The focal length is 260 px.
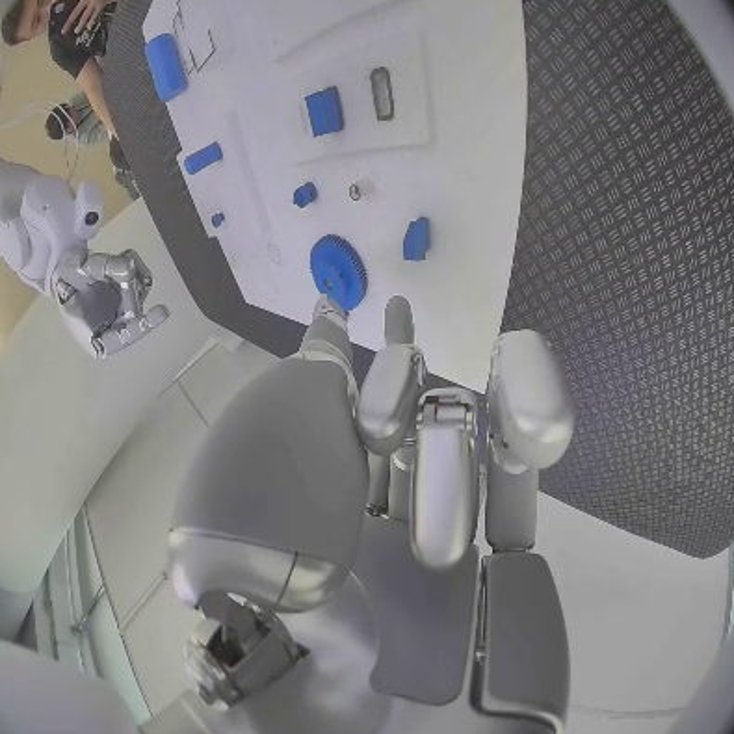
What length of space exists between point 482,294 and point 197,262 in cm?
52.3

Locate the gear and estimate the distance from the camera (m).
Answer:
(337, 268), 0.213 m

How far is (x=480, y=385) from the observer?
217 millimetres

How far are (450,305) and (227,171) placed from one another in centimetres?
24.5

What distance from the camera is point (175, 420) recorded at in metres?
1.16

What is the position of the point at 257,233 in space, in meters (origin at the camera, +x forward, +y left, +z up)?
(0.258, 0.125, 0.125)

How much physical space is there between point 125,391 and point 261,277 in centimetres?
142.9

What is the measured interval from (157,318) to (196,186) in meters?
0.16

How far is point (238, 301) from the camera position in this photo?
1.385ft

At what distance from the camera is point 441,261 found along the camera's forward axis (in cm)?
17.1

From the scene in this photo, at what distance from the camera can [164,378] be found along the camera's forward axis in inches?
50.73

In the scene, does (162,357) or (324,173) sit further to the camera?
(162,357)

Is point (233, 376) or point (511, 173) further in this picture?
point (233, 376)

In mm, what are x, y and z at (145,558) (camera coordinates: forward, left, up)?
(726, 978, -694)

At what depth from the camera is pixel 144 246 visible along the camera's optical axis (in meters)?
1.00

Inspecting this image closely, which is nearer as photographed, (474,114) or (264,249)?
(474,114)

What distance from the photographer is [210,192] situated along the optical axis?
0.24 m

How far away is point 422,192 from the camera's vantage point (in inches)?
5.77
